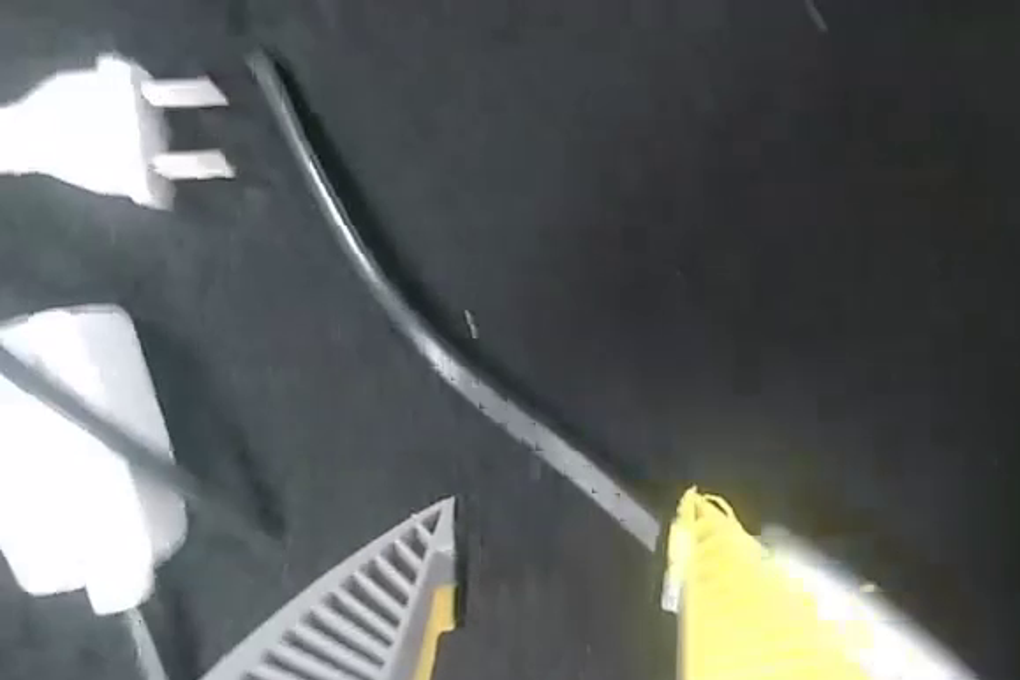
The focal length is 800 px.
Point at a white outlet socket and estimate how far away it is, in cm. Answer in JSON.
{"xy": [71, 465], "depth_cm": 14.4}
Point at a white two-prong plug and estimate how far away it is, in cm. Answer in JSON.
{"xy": [115, 127], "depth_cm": 14.3}
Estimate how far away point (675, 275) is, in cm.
15.4
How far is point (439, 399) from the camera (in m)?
0.160
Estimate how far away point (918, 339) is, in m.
0.154
